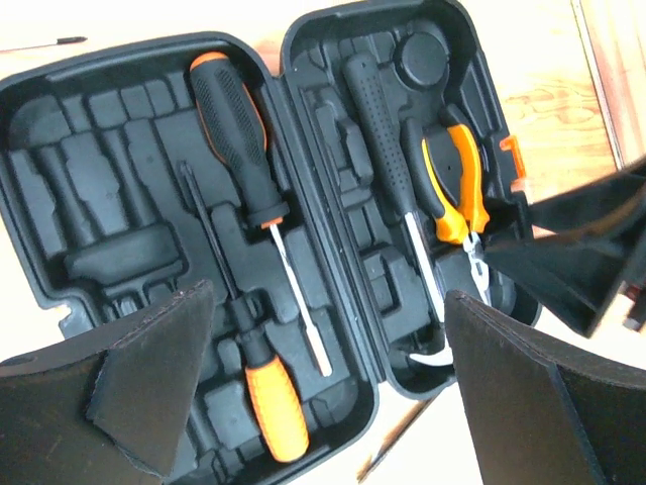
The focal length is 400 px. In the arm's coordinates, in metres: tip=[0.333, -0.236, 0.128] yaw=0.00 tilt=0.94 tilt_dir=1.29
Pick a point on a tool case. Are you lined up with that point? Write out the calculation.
Tool case: pixel (99, 126)
Where the gripper would land, going straight down: (275, 279)
Offset right in the picture: about -0.095 m
Offset up in the picture: about 0.080 m
Picture right, in the arm's axes = (cos(yaw), sin(yaw)) = (cos(0.00), sin(0.00)) = (1.000, 0.000)
Picture up, in the arm's axes = (-sin(yaw), cos(yaw)) = (0.000, 1.000)
Move = offset right * picture right + offset up * picture up = -0.095 * (1.000, 0.000) + 0.080 * (0.000, 1.000) = (-0.095, 0.080) m
New position = tip + move = (0.333, -0.236) + (-0.095, 0.080) = (0.238, -0.156) m
Distance to move = sqrt((-0.095)^2 + 0.080^2) = 0.124 m
Lined up (within 0.02 m)? 0.124 >= 0.02, so no
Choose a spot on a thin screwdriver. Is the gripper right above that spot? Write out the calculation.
Thin screwdriver: pixel (229, 116)
Where the gripper would land, going straight down: (275, 279)
Offset right in the picture: about -0.030 m
Offset up in the picture: about 0.088 m
Picture right, in the arm's axes = (cos(yaw), sin(yaw)) = (cos(0.00), sin(0.00)) = (1.000, 0.000)
Picture up, in the arm's axes = (-sin(yaw), cos(yaw)) = (0.000, 1.000)
Move = offset right * picture right + offset up * picture up = -0.030 * (1.000, 0.000) + 0.088 * (0.000, 1.000) = (-0.030, 0.088) m
New position = tip + move = (0.333, -0.236) + (-0.030, 0.088) = (0.303, -0.148) m
Distance to move = sqrt((-0.030)^2 + 0.088^2) = 0.093 m
Lined up (within 0.02 m)? 0.093 >= 0.02, so no
